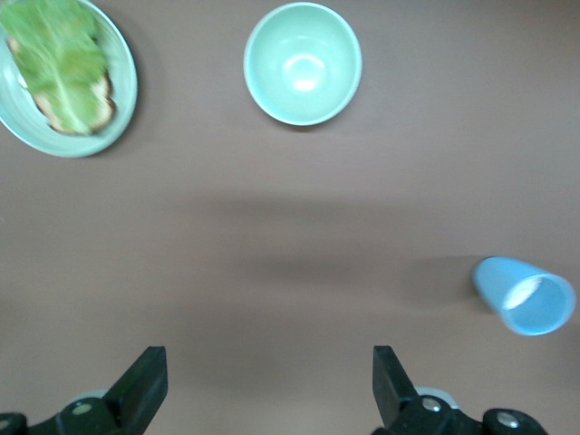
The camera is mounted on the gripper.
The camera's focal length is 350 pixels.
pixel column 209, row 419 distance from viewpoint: 58.0 cm
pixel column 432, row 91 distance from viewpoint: 45.9 cm
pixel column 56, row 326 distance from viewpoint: 55.1 cm
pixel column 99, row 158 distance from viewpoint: 49.1 cm
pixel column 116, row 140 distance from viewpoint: 48.5 cm
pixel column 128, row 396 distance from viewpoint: 11.7 cm
